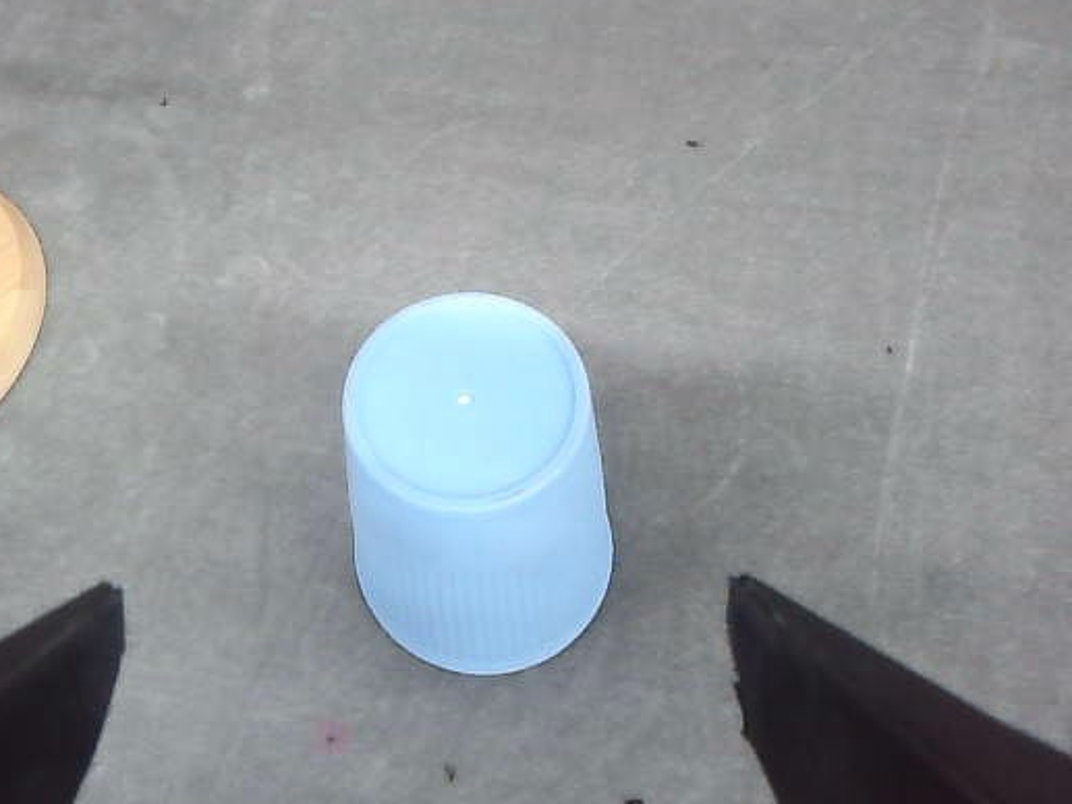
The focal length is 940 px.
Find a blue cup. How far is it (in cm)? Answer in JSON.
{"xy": [471, 429], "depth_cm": 20.9}
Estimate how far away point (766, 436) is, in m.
0.317
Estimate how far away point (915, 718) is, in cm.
8.7
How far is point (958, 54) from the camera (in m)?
0.386
